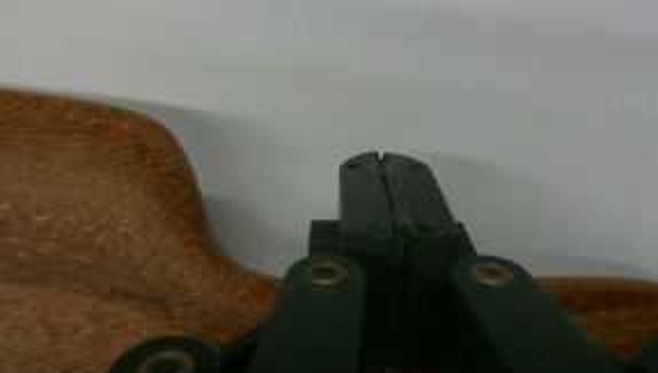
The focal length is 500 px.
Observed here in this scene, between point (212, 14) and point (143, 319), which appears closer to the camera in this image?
point (143, 319)

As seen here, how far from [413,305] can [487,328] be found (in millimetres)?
17

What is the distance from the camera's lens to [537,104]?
0.396 feet

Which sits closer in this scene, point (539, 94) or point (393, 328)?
point (393, 328)

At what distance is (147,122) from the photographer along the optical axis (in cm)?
11.4

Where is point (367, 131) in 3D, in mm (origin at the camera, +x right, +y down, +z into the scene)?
(10, -14, 125)

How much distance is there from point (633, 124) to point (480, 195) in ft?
0.134

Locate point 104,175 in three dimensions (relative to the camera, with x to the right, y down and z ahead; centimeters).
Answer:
(-5.0, -0.3, 11.1)

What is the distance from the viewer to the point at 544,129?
119 mm

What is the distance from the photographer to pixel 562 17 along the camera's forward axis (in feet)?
0.412

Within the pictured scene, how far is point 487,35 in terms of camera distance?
0.127 m

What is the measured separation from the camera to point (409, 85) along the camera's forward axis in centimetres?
12.6

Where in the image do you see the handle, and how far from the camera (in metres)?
(611, 307), 0.088 metres

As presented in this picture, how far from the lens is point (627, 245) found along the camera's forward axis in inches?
4.34

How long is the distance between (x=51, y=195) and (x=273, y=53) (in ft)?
0.211

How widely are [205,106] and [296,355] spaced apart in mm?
91

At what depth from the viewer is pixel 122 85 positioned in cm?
13.7

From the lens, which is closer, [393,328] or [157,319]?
[393,328]
